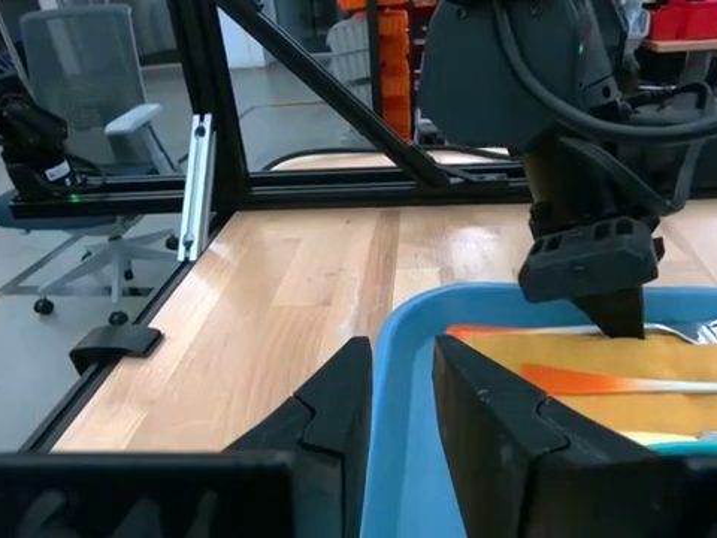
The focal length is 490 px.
Prompt: Identify whichever of the point at (448, 70) and the point at (638, 199) lies farther from the camera. Use a full sentence.
Response: Of the point at (448, 70) and the point at (638, 199), the more remote from the camera is the point at (638, 199).

Prompt: Estimate the camera's range to the point at (689, 328). Use a full sentence.
Response: Seen from the camera, the point at (689, 328) lies at a depth of 12 inches.

Prompt: Please report the distance between the lens and the point at (132, 203). Use a full sentence.
Response: The camera sees the point at (132, 203) at a depth of 22 inches.

Prompt: How far from the camera would you say the point at (444, 91) is? Use a full sentence.
Response: The picture puts the point at (444, 91) at a depth of 8 inches.

Prompt: The point at (295, 109) — depth? Use a full sentence.
Response: Seen from the camera, the point at (295, 109) lies at a depth of 157 inches.

Prompt: Camera distance of the point at (499, 431)? Use a full sentence.
Response: The camera's distance to the point at (499, 431) comes out to 3 inches.

